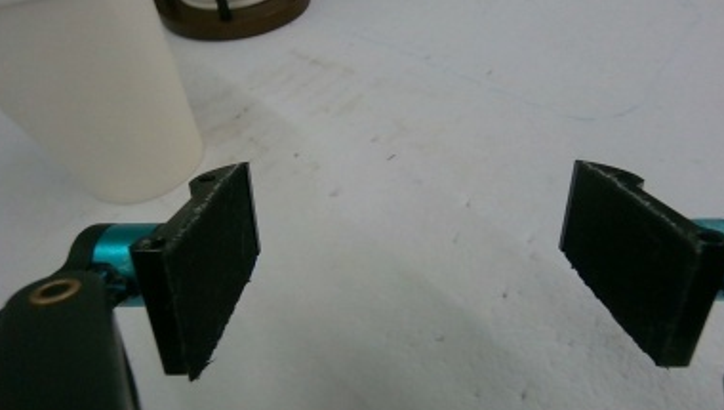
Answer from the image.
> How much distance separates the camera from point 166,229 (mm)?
76 millimetres
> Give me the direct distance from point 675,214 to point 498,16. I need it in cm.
23.7 centimetres
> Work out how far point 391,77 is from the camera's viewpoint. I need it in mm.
233 millimetres
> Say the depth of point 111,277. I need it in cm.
7.6 centimetres
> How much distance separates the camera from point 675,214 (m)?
0.074 metres
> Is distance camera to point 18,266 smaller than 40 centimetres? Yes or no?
Yes
